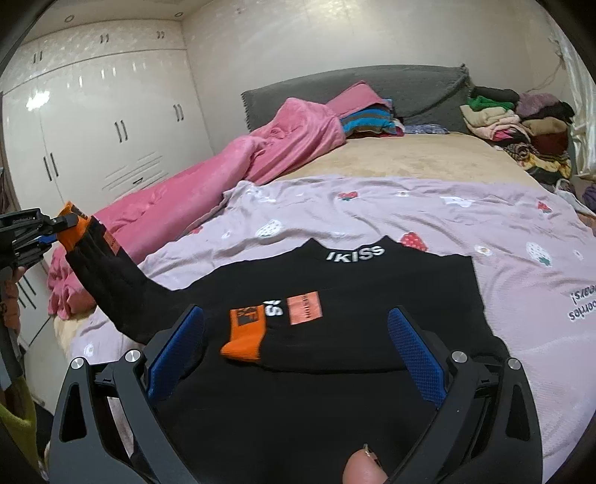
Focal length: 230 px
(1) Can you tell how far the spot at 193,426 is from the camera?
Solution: 0.163 meters
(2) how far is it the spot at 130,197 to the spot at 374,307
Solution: 0.956 meters
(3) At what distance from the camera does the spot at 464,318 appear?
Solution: 0.211 meters
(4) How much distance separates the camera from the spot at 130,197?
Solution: 0.746 meters
